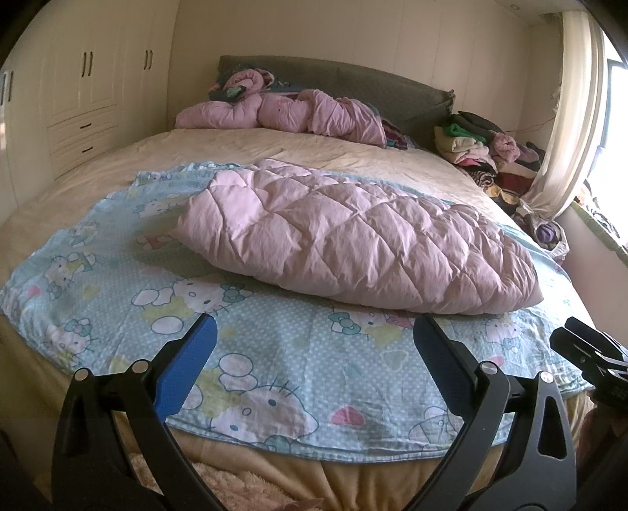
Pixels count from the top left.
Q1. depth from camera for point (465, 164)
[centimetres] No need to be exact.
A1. 141

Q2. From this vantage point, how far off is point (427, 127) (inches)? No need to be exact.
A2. 68

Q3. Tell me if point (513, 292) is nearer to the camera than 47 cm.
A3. Yes

